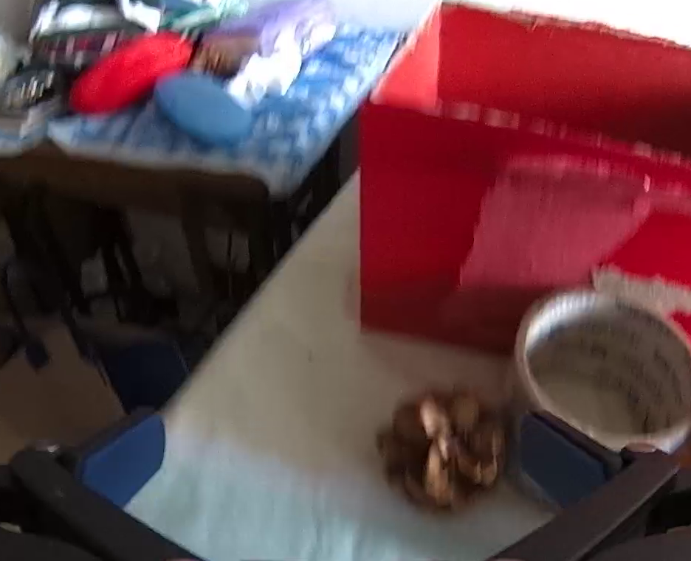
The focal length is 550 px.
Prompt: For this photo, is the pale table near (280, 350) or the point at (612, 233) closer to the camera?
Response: The point at (612, 233).

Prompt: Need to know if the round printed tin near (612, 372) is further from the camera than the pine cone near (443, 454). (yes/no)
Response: Yes.

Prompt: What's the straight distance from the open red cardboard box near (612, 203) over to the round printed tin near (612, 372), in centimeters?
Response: 9.3 cm.

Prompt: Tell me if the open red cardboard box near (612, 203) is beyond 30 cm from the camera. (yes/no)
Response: No.

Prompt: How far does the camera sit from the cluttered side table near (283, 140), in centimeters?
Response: 47.9 cm.

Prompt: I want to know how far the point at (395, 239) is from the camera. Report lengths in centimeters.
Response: 24.1 cm.

